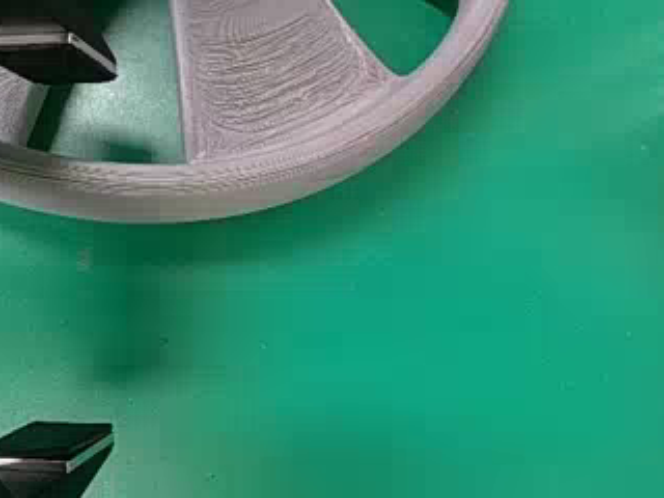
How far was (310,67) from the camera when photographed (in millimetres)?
179

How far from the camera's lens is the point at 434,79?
0.532 ft

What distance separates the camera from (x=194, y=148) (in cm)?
16.9

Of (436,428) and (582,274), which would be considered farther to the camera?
(582,274)

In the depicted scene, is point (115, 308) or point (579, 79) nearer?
point (115, 308)

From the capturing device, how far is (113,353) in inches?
6.59

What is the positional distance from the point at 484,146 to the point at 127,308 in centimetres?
17.3

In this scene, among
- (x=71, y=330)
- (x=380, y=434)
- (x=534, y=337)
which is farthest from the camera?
(x=534, y=337)

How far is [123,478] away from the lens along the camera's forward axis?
16.6 centimetres

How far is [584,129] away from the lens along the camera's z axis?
0.23 metres

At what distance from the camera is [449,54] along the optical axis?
0.547 ft

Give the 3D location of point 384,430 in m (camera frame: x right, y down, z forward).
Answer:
(0.023, 0.079, 0.193)

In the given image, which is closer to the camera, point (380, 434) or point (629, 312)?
point (380, 434)

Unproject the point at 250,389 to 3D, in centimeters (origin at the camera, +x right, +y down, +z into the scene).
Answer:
(-3.3, 5.6, 18.0)

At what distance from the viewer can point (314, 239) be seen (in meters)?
0.19

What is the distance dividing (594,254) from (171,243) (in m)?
0.20

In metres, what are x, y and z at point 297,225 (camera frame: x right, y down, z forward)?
(-0.014, -0.010, 0.188)

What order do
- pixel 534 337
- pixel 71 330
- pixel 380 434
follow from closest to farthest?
pixel 71 330 < pixel 380 434 < pixel 534 337

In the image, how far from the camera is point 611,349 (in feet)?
0.75

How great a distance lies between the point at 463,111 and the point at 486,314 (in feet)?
0.32

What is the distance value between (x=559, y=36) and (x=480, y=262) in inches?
5.03

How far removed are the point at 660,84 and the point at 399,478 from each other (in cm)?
25.2

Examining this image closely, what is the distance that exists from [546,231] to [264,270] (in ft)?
0.46
